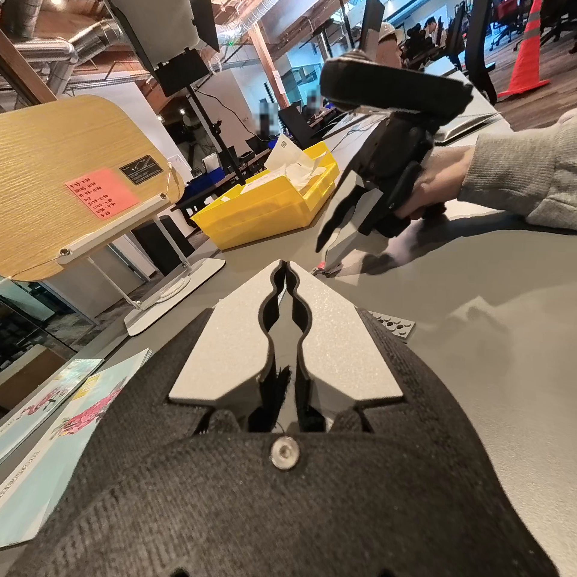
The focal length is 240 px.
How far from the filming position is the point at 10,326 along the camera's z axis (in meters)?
4.109

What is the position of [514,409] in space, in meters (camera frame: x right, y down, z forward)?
(0.113, 0.061, 0.121)

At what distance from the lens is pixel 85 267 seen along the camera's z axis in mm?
3523

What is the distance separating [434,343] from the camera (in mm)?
167

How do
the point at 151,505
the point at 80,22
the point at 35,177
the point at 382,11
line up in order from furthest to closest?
1. the point at 80,22
2. the point at 382,11
3. the point at 35,177
4. the point at 151,505

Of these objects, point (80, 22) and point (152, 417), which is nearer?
point (152, 417)

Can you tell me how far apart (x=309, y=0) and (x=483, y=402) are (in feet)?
23.498

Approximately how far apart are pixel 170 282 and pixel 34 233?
0.246m

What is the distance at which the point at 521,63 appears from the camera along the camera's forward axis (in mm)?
2364

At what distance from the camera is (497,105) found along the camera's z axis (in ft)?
8.609

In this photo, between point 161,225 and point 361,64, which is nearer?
point 361,64

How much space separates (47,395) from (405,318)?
1.818 feet

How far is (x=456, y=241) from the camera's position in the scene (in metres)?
0.238

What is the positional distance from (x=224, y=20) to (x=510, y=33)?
513.4 centimetres

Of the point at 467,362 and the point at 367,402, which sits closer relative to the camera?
the point at 367,402

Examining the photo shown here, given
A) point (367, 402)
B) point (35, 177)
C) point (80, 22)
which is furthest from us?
point (80, 22)

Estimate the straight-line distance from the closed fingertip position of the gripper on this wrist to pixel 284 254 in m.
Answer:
0.261

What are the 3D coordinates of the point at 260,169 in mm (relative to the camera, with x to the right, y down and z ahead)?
(-354, -1516, 3087)

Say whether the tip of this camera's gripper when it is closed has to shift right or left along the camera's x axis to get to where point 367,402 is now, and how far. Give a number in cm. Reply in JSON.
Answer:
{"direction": "right", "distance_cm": 2.1}

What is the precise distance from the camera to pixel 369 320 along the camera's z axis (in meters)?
0.091

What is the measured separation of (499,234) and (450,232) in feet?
0.137

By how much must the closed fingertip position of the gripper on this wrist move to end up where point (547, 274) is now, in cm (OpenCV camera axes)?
(17.9, 0.5, 1.6)

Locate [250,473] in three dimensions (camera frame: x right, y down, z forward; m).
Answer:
(-0.007, 0.036, 0.047)

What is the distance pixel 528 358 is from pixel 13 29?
421.2 cm

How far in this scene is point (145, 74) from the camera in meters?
4.789

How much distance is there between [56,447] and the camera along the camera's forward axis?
0.896 ft

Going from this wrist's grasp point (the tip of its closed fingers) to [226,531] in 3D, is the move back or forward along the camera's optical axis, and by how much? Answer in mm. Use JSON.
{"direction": "back", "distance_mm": 112}
